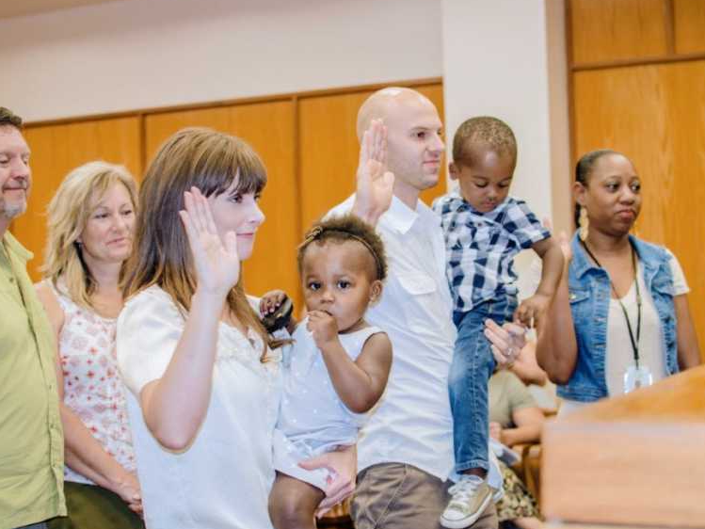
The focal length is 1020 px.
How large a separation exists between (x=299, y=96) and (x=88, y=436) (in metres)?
4.32

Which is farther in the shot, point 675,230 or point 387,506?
point 675,230

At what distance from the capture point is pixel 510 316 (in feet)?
10.0

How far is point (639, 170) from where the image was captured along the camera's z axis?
18.9ft

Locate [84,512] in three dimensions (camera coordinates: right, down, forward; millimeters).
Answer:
(-730, 675, 2753)

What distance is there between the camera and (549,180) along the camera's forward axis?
5.52m

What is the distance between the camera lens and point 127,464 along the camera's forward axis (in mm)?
2822

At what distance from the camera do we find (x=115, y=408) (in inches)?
114

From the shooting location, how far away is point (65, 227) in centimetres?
305

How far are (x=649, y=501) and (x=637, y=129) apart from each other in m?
5.50

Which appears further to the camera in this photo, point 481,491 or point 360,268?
point 481,491

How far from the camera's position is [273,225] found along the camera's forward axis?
6857 millimetres

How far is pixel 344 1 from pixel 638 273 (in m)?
3.71

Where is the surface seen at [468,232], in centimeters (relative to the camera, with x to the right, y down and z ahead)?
(34, -9, 299)

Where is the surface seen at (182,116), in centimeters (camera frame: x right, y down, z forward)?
(-120, -105, 715)

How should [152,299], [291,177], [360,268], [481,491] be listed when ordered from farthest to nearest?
[291,177], [481,491], [360,268], [152,299]

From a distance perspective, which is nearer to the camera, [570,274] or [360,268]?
[360,268]

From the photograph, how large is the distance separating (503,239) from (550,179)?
2.59 meters

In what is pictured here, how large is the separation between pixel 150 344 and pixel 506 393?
12.0ft

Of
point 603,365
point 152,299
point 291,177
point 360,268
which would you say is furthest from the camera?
point 291,177

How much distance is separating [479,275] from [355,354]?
818 mm

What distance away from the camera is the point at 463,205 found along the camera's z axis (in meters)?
3.09

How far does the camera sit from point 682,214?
5.73 metres
